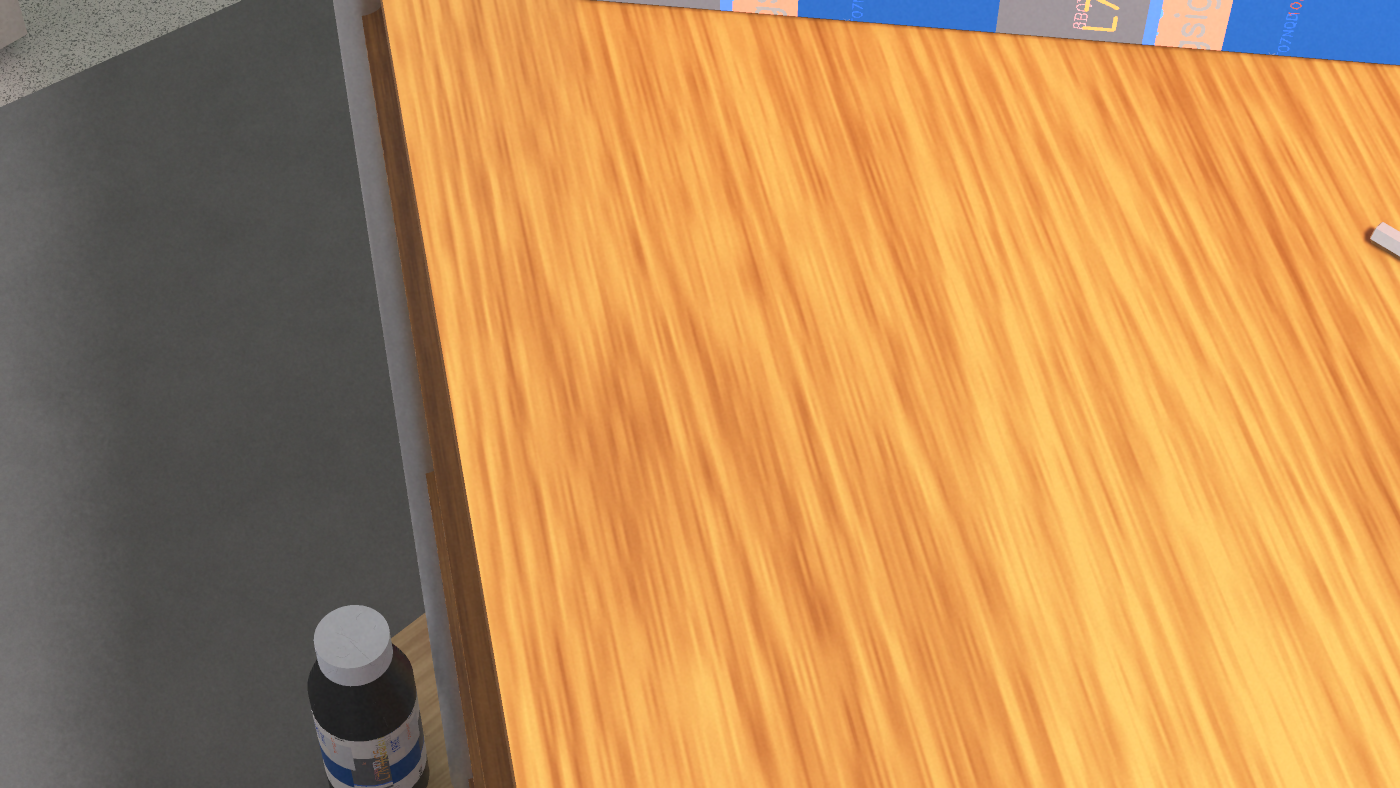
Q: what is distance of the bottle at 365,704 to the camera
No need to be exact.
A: In this image, the depth of the bottle at 365,704 is roughly 93 centimeters.
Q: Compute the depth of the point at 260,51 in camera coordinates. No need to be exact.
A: In this image, the depth of the point at 260,51 is roughly 130 centimeters.
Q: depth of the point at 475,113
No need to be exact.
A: The distance from the camera to the point at 475,113 is 33 centimeters.
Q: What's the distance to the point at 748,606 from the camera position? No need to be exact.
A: Along the camera's viewing axis, the point at 748,606 is 28 centimeters out.
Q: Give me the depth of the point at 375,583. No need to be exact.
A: From the lens, the point at 375,583 is about 107 centimeters away.
